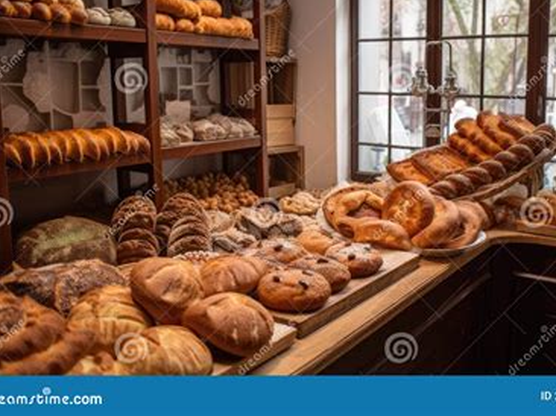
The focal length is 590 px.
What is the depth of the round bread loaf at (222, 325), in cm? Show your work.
Opposite edges: (194, 301), (267, 344)
True size ≈ 17.2 cm
Apparent size = √((267 - 194)² + (344 - 301)²) = 85 px
Depth = focal length × true size / apparent size = 590 × 17.2 / 85 = 119.4 cm
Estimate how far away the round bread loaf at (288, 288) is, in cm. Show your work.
Opposite edges: (256, 287), (331, 293)
True size ≈ 18.5 cm
Apparent size = √((331 - 256)² + (293 - 287)²) = 75 px
Depth = focal length × true size / apparent size = 590 × 18.5 / 75 = 145.5 cm
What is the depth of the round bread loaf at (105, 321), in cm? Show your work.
Opposite edges: (71, 326), (128, 287)
True size ≈ 13.6 cm
Apparent size = √((128 - 71)² + (326 - 287)²) = 69 px
Depth = focal length × true size / apparent size = 590 × 13.6 / 69 = 116.3 cm
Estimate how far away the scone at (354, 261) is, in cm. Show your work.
Opposite edges: (325, 255), (381, 255)
True size ≈ 16.4 cm
Apparent size = 381 - 325 = 56 px
Depth = focal length × true size / apparent size = 590 × 16.4 / 56 = 172.8 cm
